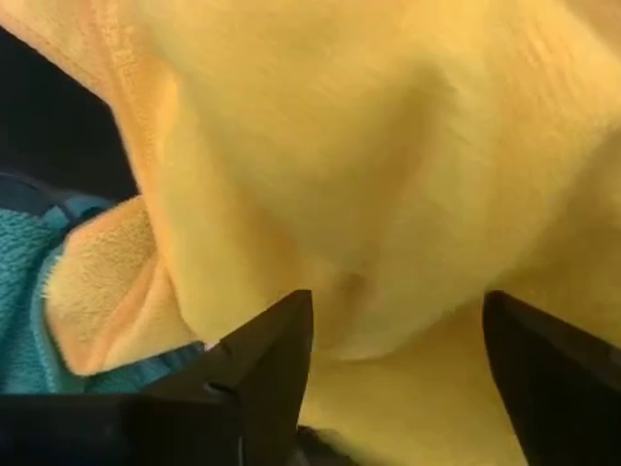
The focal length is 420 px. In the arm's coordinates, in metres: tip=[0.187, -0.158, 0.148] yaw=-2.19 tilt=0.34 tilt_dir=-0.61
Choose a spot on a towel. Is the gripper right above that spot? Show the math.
Towel: pixel (7, 224)
Going straight down, the gripper lands at: (402, 306)
Error right in the image ≈ -0.148 m
Error up in the image ≈ 0.021 m
Image right, in the arm's axes = (cos(yaw), sin(yaw)) = (cos(-2.19), sin(-2.19)) = (-0.580, -0.814)
Image up, in the arm's axes = (-sin(yaw), cos(yaw)) = (0.814, -0.580)
Move = error right · image right + error up · image up = -0.148 · (-0.580, -0.814) + 0.021 · (0.814, -0.580) = (0.103, 0.108) m
Goal = tip + move = (0.187, -0.158) + (0.103, 0.108) = (0.290, -0.050) m
Distance to move = √(0.103² + 0.108²) = 0.149 m
Lined up (within 0.02 m)? 0.149 ≥ 0.02, so no
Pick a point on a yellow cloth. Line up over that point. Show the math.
Yellow cloth: pixel (404, 154)
Going straight down, the gripper lands at: (402, 306)
Error right in the image ≈ 0.000 m
Error up in the image ≈ 0.037 m
Image right, in the arm's axes = (cos(yaw), sin(yaw)) = (cos(-2.19), sin(-2.19)) = (-0.580, -0.814)
Image up, in the arm's axes = (-sin(yaw), cos(yaw)) = (0.814, -0.580)
Move = error right · image right + error up · image up = 0.000 · (-0.580, -0.814) + 0.037 · (0.814, -0.580) = (0.030, -0.021) m
Goal = tip + move = (0.187, -0.158) + (0.030, -0.021) = (0.217, -0.179) m
Distance to move = √(0.030² + (-0.021)²) = 0.037 m
Lined up before moving (within 0.02 m)? 0.037 ≥ 0.02, so no
